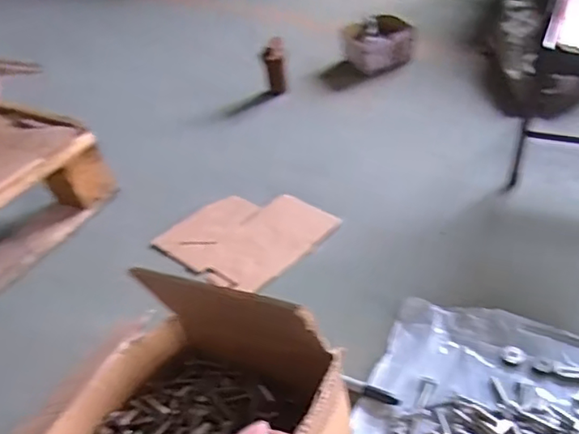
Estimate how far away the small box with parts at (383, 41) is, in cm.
155.7
